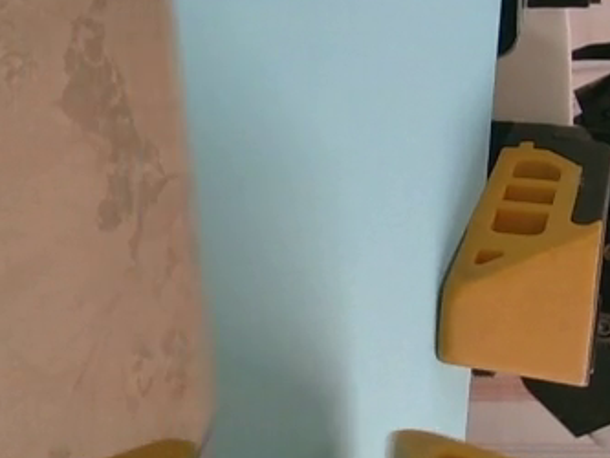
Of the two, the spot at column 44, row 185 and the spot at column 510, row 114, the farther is the spot at column 44, row 185.
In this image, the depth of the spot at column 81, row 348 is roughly 453 millimetres.
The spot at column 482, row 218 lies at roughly 155 millimetres from the camera.
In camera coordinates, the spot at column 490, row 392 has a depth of 730 millimetres.
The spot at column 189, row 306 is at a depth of 645 millimetres.
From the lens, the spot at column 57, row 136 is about 432 millimetres away.
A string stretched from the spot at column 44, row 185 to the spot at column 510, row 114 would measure 302 millimetres.
